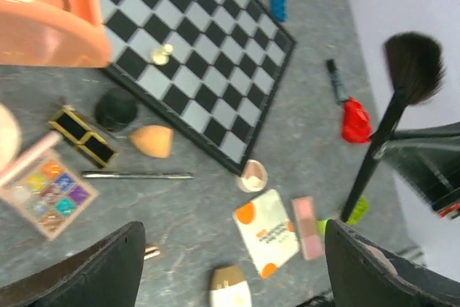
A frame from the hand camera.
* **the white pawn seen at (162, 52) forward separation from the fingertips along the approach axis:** 33.7 centimetres
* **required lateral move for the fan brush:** right
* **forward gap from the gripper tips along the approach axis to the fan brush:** 15.8 centimetres
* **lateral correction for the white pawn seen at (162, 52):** left 9.1 centimetres
